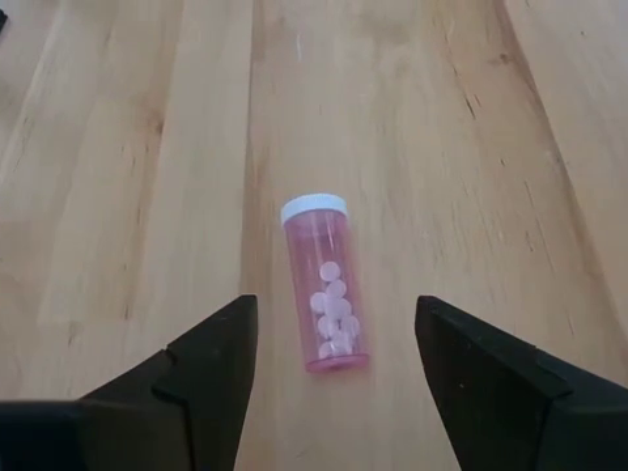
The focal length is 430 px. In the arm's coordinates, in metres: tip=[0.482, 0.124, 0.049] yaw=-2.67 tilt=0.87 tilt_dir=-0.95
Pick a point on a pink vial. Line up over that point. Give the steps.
Pink vial: pixel (326, 301)
Going straight down, the gripper lands at: (357, 353)
Offset right in the picture ≈ -0.011 m
Offset up in the picture ≈ 0.020 m
Picture right, in the arm's axes = (cos(yaw), sin(yaw)) = (cos(-2.67), sin(-2.67)) = (-0.891, -0.454)
Picture up, in the arm's axes = (-sin(yaw), cos(yaw)) = (0.454, -0.891)
Move = offset right × picture right + offset up × picture up = -0.011 × (-0.891, -0.454) + 0.020 × (0.454, -0.891) = (0.019, -0.013) m
New position = tip + move = (0.482, 0.124) + (0.019, -0.013) = (0.501, 0.111) m
Length of the move = √(0.019² + (-0.013)²) = 0.023 m
Lined up to begin with (within 0.02 m)? 0.023 ≥ 0.02, so no
